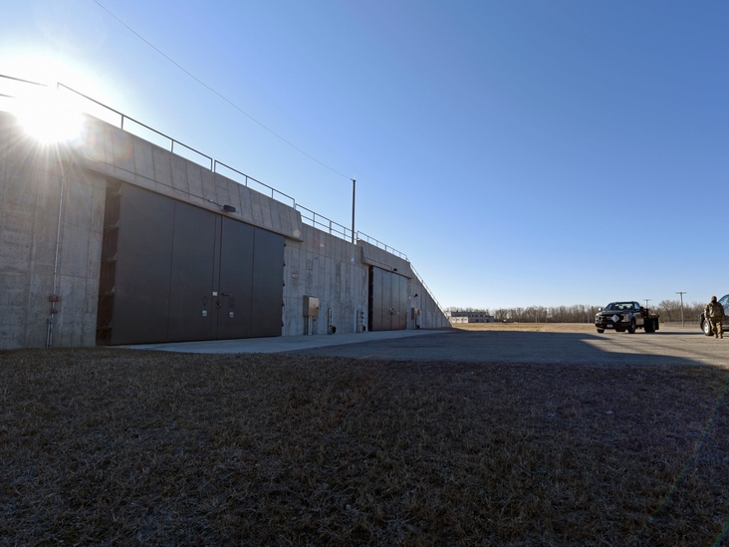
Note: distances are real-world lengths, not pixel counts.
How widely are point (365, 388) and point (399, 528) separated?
298cm

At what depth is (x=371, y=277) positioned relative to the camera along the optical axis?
30160 mm

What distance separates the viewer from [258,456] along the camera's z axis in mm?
3892

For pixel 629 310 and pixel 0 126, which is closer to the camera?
pixel 0 126

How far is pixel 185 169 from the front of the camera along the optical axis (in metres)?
16.7

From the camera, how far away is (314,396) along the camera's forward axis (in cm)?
549

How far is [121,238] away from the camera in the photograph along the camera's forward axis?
14.0 metres

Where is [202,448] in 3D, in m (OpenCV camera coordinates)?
(-1.51, 1.68, 4.15)

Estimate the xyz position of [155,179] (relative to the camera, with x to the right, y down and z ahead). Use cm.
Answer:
(-690, -309, 1540)

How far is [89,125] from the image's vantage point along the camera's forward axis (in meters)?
13.6

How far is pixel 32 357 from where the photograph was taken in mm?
9571

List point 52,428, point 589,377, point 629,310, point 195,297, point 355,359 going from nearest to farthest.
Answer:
point 52,428
point 589,377
point 355,359
point 195,297
point 629,310

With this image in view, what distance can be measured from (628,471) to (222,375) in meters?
5.75

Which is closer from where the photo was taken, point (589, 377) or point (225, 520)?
point (225, 520)

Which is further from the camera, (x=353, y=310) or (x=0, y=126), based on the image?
(x=353, y=310)

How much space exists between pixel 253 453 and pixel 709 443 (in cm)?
422

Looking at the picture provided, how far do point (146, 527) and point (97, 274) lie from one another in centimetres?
1247

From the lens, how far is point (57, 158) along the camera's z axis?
42.0 ft

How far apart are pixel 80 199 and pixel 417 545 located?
1418 centimetres

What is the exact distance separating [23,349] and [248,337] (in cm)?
828

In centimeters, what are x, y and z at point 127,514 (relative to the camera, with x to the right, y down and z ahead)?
(-167, 174, 318)

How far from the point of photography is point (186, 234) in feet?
53.6

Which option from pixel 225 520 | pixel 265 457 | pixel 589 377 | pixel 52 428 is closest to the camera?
pixel 225 520
